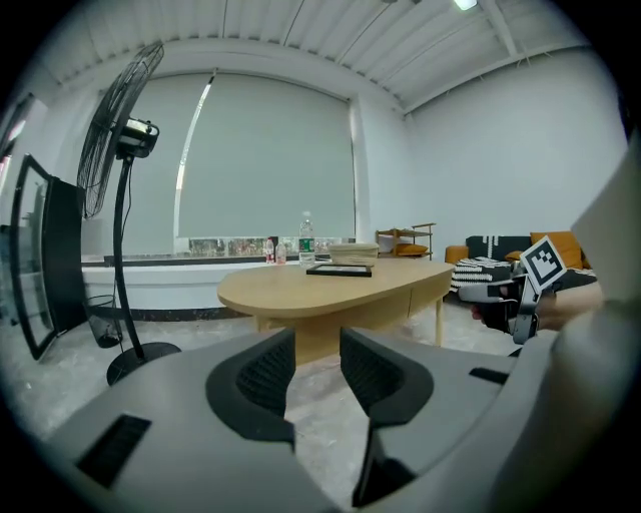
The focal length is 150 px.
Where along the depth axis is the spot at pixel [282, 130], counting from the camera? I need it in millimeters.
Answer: 1368 mm
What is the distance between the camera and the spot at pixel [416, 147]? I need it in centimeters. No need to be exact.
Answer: 198 cm
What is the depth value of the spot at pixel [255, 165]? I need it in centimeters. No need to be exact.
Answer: 129 cm
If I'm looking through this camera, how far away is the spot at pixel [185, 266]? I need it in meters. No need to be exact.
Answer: 1.11 m
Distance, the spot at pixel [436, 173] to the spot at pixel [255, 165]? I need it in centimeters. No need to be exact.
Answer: 242 cm
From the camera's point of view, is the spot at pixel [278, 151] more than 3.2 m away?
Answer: no
